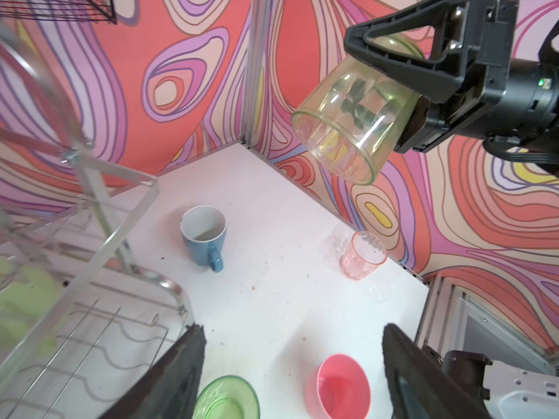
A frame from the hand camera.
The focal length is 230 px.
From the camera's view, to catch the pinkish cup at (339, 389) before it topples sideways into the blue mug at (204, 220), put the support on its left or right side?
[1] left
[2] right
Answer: 1
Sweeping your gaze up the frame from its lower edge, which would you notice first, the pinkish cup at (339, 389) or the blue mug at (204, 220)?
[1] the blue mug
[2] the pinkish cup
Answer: 2
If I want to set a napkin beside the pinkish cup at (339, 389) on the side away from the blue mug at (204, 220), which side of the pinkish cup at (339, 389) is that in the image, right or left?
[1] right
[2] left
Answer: 1
